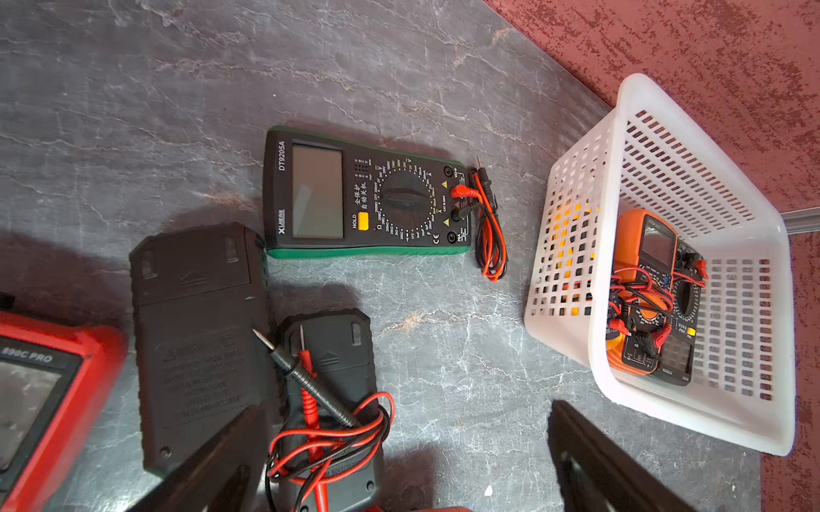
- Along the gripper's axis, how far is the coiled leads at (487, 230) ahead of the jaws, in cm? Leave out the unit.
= 18.9
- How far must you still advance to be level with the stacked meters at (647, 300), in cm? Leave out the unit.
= 19.4
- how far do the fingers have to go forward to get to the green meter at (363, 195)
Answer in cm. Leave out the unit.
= 15.1
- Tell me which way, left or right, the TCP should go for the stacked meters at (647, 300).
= right
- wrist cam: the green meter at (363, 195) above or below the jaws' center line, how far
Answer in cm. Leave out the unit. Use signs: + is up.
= 2.6
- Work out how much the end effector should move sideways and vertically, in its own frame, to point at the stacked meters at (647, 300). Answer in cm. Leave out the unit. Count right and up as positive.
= [26.0, -9.5]
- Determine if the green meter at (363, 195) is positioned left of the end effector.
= Yes.
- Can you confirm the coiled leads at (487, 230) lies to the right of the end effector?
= Yes.
